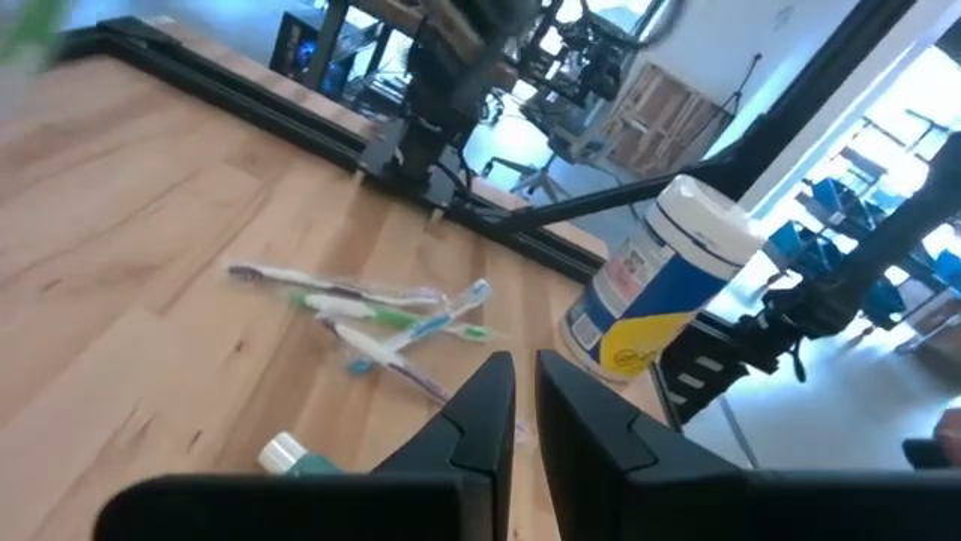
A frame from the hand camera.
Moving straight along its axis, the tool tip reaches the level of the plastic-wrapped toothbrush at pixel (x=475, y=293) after 37.3 centimetres.
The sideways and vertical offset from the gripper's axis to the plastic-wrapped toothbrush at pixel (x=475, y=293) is 2.0 centimetres to the left and 13.6 centimetres down.
